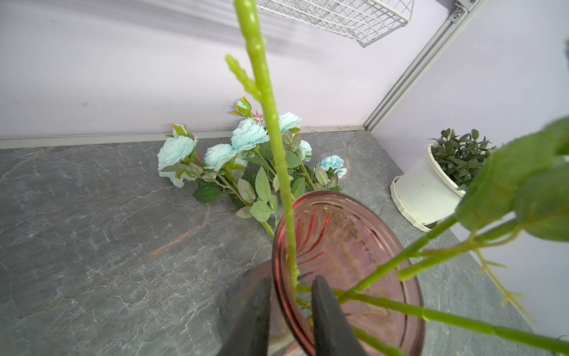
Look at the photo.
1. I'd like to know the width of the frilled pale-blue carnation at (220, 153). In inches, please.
1.4 inches
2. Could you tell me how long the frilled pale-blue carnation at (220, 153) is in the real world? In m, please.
About 0.055 metres, I think.
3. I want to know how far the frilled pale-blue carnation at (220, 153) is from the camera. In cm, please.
33.3 centimetres from the camera.
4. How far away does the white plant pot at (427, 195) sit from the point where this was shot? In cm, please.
Around 46.2 centimetres.
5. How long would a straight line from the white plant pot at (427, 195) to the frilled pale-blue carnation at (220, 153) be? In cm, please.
About 46.3 centimetres, straight-line.
